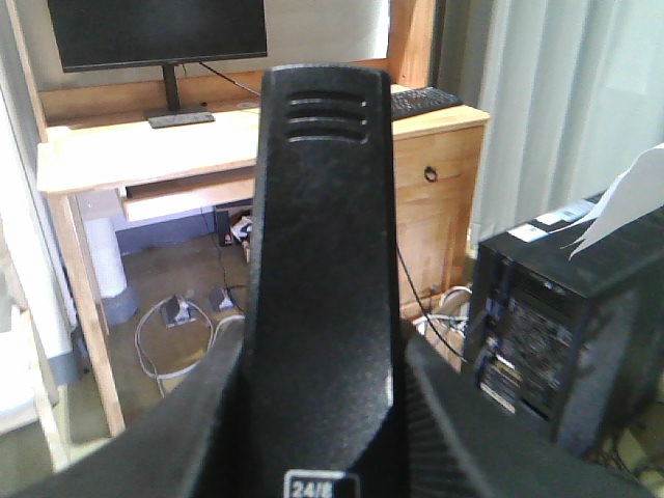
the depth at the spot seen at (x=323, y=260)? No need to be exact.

approximately 0.11 metres

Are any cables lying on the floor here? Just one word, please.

Yes

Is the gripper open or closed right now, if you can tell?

Can't tell from this view

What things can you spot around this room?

There is a wooden desk with a monitor and keyboard on it, a black box-shaped unit with a sheet of paper on top, and a ridged black object up close.

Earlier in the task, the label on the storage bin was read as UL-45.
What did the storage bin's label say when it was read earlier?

UL-45

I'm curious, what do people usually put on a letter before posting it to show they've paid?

A postage stamp

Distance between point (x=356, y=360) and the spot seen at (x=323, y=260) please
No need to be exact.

approximately 0.02 metres

